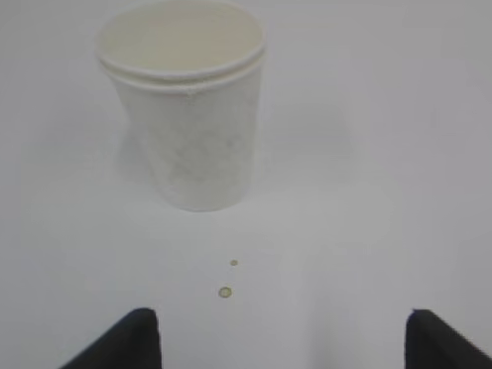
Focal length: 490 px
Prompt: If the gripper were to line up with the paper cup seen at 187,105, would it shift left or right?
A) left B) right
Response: A) left

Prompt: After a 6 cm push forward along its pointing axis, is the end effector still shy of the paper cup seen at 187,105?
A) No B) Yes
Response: B) Yes

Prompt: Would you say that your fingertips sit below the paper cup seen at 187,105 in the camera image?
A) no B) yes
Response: B) yes

